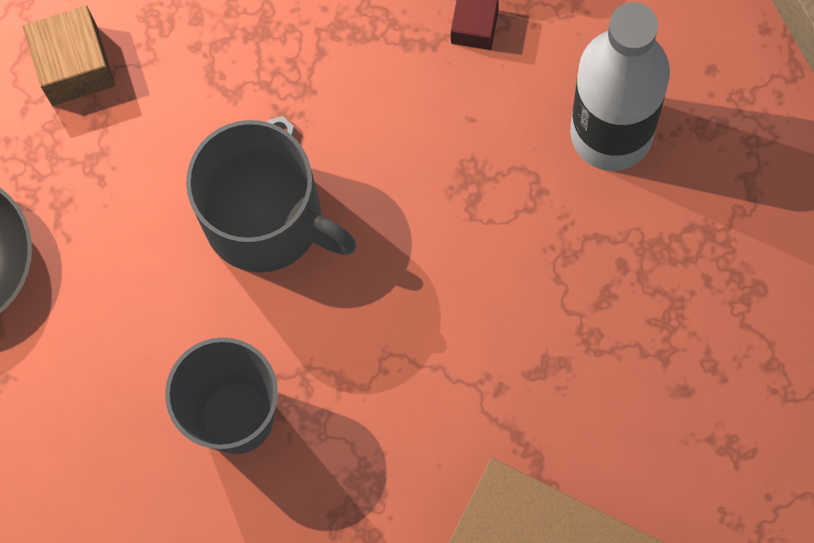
### Depth reading at pixel 466,534?
1.55 m

### depth of the bottle located at 620,91
1.49 m

### How much distance separates the camera from pixel 508,485?
1.56 m

### The block located at 474,23 is how far from the camera?
1.64 m

### Quick check: how far is the block located at 474,23 from pixel 681,301?
0.25 m

### Tell me the distance between the bottle located at 620,91 and pixel 774,164.
0.20 m

